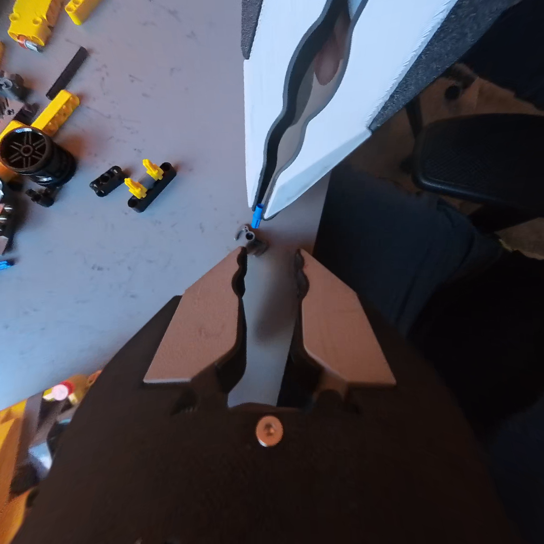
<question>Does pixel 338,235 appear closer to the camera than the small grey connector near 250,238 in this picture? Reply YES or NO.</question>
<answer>NO.</answer>
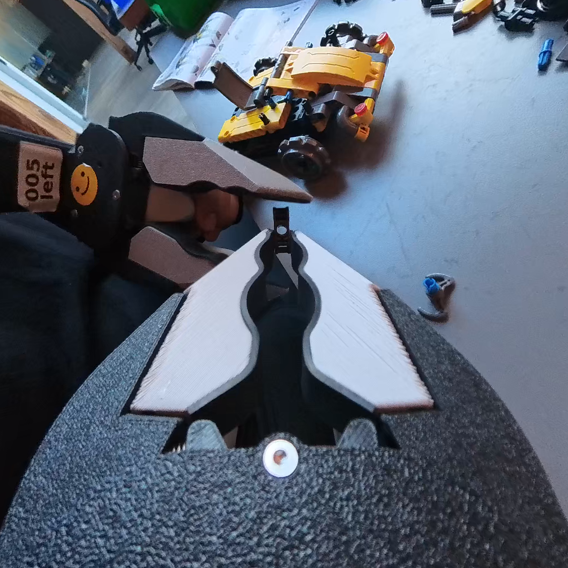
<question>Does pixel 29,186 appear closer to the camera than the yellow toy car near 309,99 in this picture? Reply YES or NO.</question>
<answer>YES.</answer>
